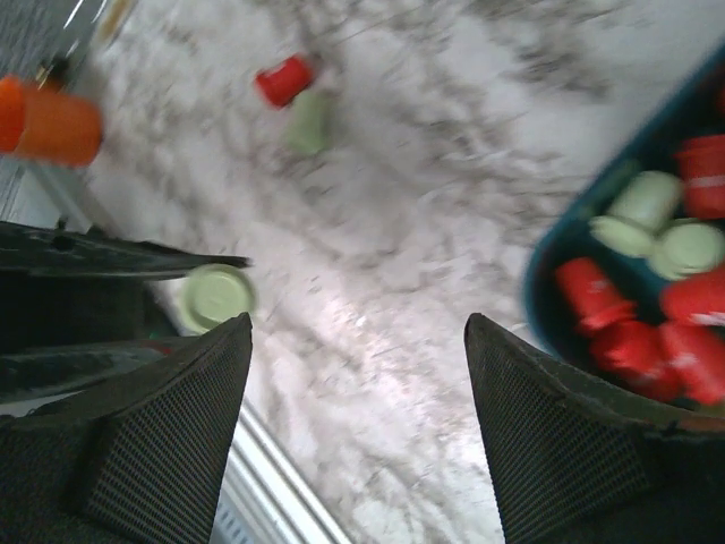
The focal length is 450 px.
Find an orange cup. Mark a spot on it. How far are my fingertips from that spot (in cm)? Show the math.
Where the fingertips would meet: at (347, 328), depth: about 14.9 cm
Orange cup: at (49, 125), depth: about 48.6 cm
Ahead = object depth - fingertip depth = 48.6 - 14.9 = 33.7 cm
Right of the fingertips: about -34.3 cm
Down from the fingertips: about -18.3 cm
Distance = sqrt(ahead^2 + right^2 + down^2) = sqrt(33.7^2 + (-34.3)^2 + (-18.3)^2) = 51.4 cm
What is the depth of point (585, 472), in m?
0.070
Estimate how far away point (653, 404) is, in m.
0.077
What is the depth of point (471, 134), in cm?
32.2
